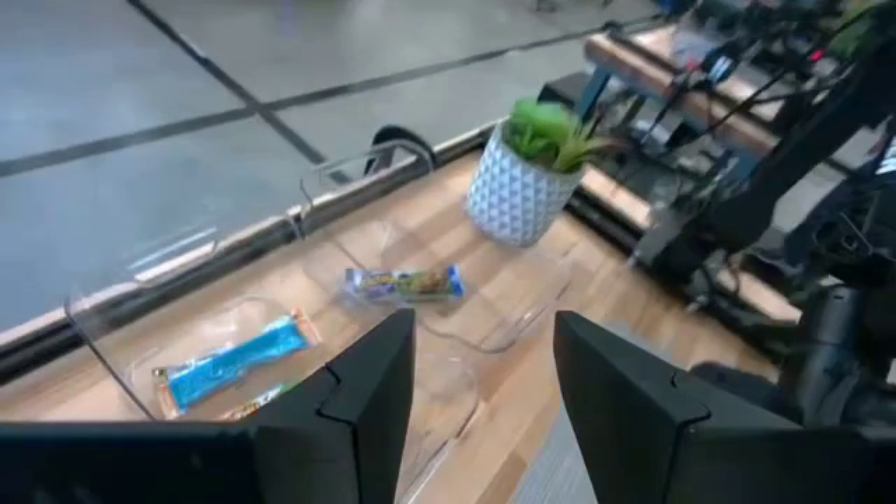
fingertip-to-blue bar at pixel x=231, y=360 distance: 33.8 centimetres
